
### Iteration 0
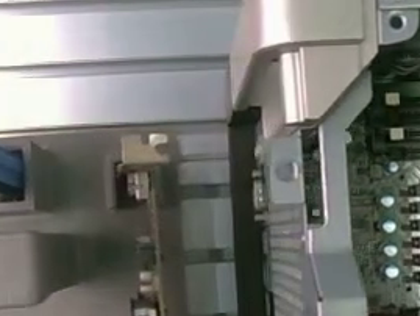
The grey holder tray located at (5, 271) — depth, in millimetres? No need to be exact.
Roughly 230 mm from the viewpoint.

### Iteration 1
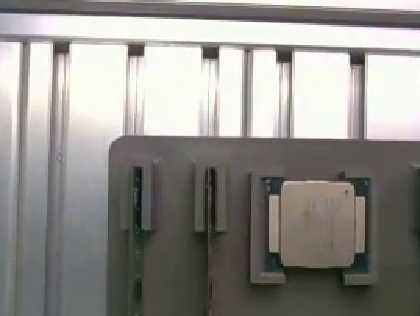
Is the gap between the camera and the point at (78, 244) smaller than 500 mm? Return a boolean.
true
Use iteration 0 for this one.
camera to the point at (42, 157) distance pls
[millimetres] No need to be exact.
Approximately 361 mm.
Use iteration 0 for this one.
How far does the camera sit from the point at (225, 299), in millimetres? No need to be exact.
It's about 374 mm away.

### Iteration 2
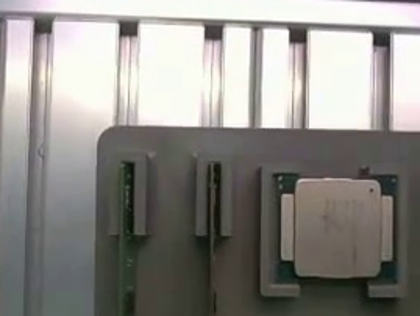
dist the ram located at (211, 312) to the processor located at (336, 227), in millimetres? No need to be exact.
About 66 mm apart.

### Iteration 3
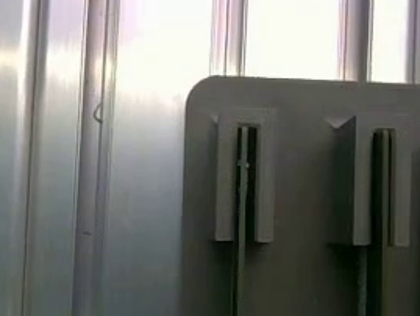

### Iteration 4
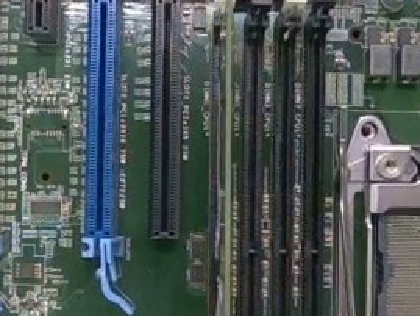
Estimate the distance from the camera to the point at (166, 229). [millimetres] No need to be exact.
That's 202 mm.
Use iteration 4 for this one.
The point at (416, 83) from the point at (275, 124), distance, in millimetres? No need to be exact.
About 50 mm apart.
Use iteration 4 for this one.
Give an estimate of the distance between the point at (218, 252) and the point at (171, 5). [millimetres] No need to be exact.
Roughly 83 mm in a straight line.
